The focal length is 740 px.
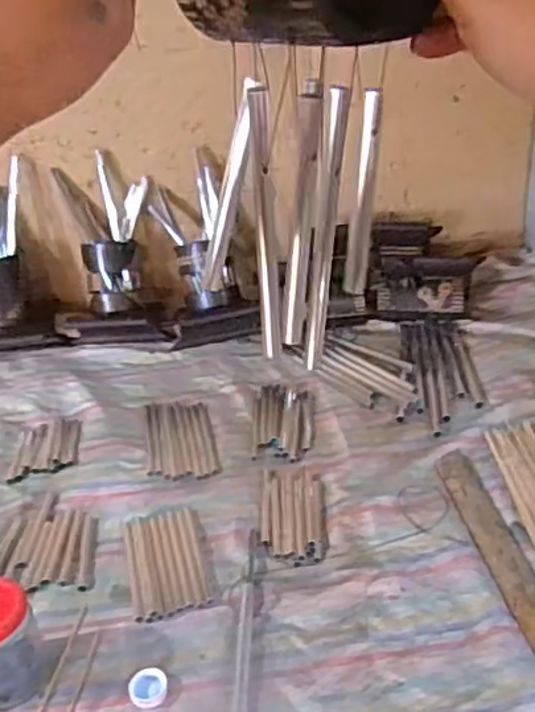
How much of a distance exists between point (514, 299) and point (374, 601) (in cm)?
57.1

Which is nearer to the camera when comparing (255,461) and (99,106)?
(255,461)

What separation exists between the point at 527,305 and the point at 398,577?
0.515 meters

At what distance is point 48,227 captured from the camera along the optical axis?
3.645ft

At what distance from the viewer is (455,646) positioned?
628 millimetres

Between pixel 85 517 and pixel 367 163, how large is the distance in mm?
583

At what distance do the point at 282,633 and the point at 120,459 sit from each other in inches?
12.38

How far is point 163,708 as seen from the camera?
23.80 inches

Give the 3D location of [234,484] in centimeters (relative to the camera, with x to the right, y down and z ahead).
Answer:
(-3.6, 14.1, 81.8)

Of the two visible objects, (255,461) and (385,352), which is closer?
(255,461)

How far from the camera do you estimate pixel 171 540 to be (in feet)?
2.483

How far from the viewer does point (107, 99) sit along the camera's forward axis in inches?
40.73

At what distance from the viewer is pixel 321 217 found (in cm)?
35.5

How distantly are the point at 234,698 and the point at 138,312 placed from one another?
2.005ft

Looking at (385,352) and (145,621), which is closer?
(145,621)

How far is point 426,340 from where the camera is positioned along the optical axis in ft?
3.343

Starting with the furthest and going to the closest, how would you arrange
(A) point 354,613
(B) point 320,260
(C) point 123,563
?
(C) point 123,563
(A) point 354,613
(B) point 320,260

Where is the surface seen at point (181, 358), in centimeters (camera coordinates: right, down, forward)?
(-11.6, 0.4, 102.5)

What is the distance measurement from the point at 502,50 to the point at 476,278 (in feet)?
3.028

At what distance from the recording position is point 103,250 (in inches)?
41.31

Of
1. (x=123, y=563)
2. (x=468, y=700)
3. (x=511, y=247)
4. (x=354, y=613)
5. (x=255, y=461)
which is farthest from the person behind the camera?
(x=511, y=247)

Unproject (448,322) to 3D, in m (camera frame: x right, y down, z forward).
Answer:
(0.258, -0.047, 1.045)

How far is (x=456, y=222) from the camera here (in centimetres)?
112.7
